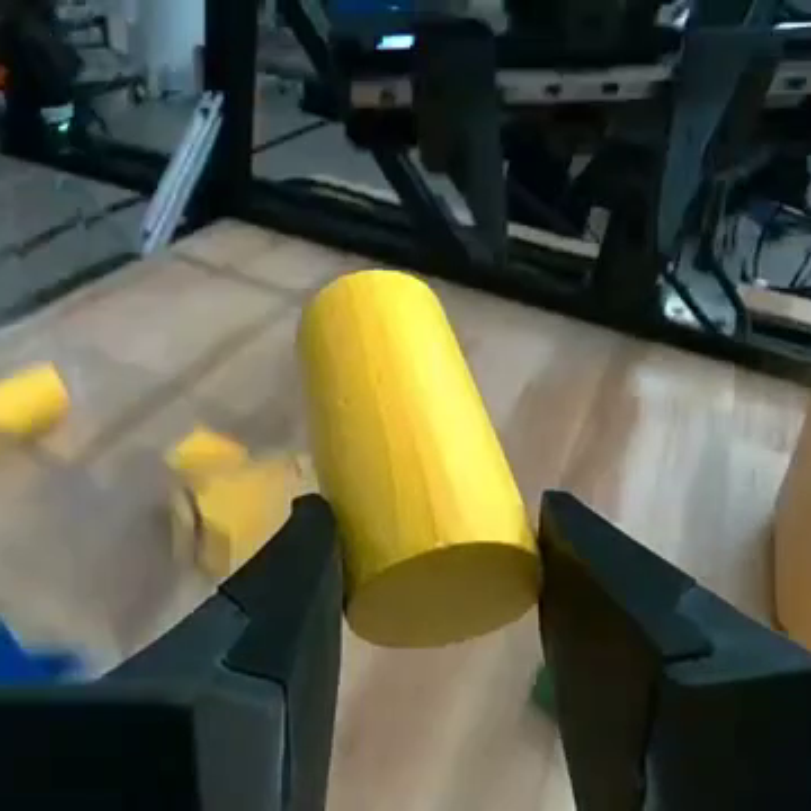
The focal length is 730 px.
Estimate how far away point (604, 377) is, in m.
0.511
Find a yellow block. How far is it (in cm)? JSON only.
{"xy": [415, 476], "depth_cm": 9.3}
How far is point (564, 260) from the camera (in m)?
0.635
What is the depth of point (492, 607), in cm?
9.6
